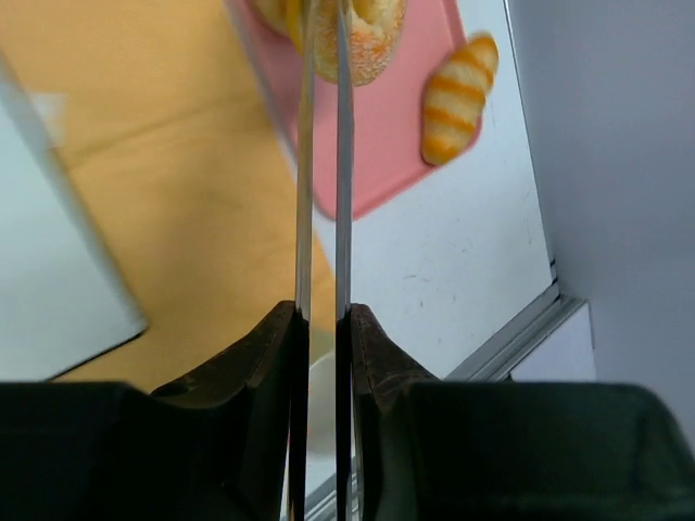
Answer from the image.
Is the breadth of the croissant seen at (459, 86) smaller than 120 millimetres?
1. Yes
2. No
1
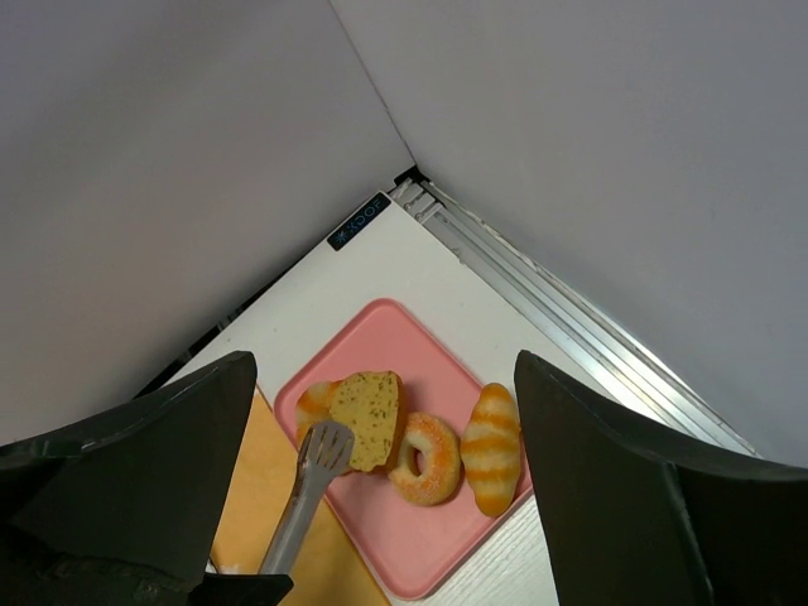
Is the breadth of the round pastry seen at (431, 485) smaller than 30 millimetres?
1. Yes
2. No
2
